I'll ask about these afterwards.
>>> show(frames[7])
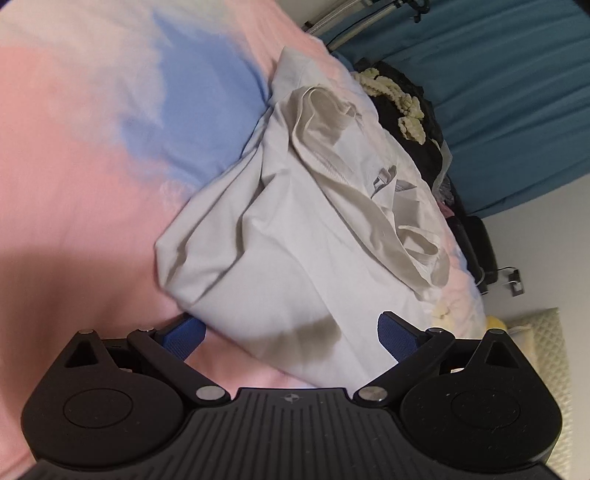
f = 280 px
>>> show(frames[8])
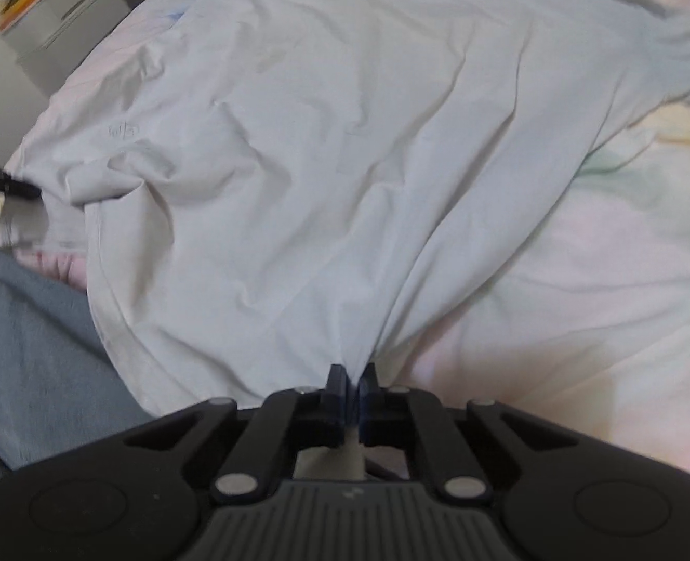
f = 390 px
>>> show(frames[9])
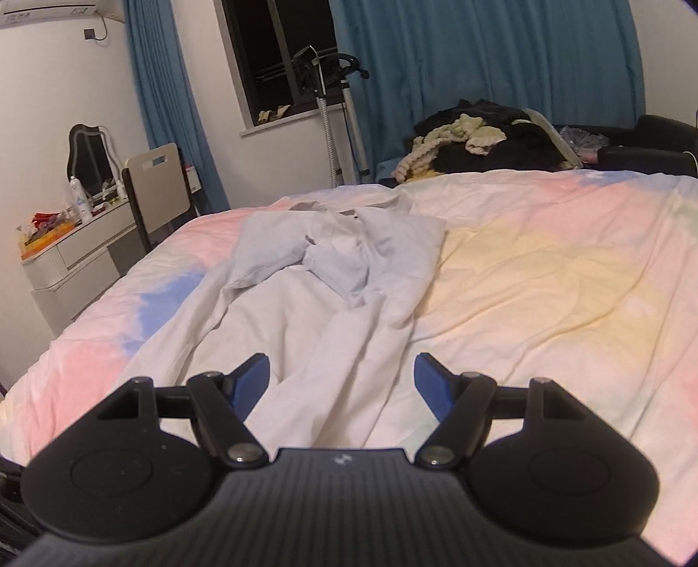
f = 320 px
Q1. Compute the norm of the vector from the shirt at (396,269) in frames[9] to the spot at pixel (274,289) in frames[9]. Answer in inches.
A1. 6.2 inches

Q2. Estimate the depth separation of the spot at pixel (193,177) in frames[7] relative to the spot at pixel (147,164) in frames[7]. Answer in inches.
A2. 0.9 inches

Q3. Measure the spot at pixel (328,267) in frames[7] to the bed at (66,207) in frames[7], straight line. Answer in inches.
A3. 7.5 inches

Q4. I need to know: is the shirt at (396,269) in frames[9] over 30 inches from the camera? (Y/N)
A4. N

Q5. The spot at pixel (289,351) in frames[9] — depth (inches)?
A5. 12.3 inches

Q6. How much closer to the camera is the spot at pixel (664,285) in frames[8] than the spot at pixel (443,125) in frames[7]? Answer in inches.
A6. 48.9 inches

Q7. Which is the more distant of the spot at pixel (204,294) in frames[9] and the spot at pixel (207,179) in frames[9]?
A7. the spot at pixel (207,179) in frames[9]

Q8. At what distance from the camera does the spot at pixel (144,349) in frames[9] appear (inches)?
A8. 13.2 inches

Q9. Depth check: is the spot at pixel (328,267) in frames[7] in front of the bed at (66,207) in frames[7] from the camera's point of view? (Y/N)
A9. N

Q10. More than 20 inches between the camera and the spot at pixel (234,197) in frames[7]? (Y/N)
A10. N

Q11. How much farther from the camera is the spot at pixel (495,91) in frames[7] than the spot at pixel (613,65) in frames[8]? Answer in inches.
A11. 34.1 inches

